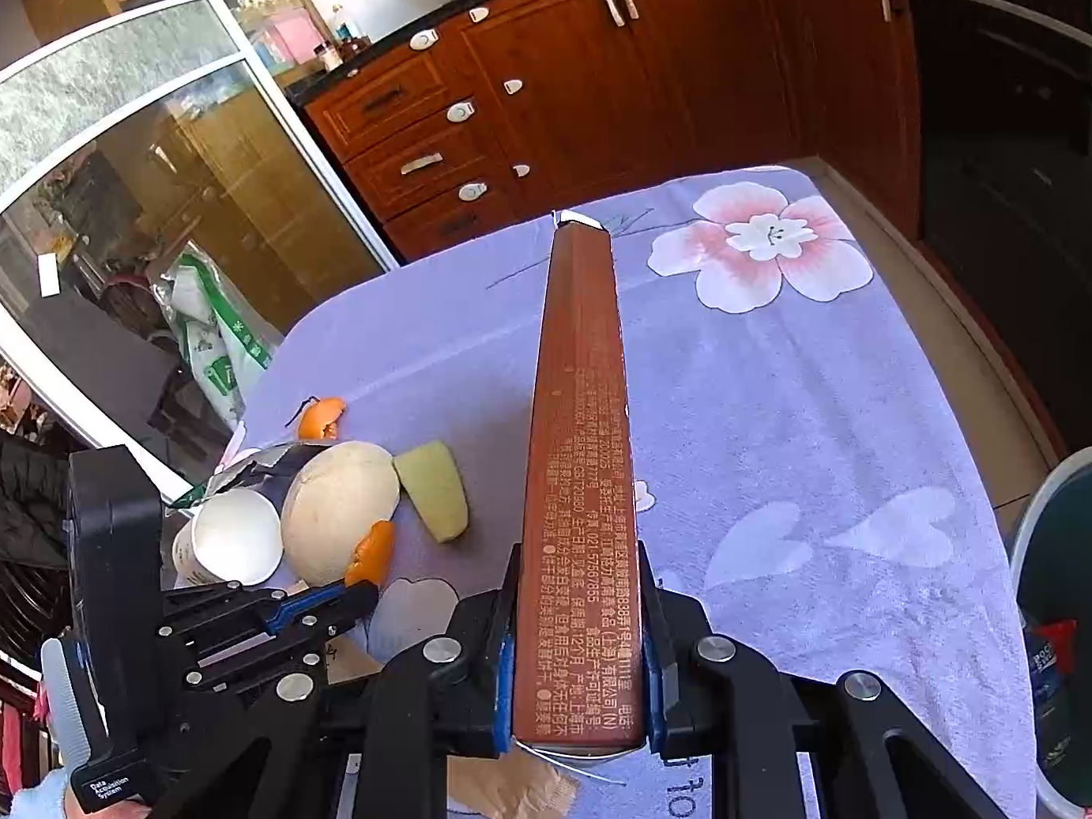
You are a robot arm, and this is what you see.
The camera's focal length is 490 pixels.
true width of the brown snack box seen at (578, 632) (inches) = 1
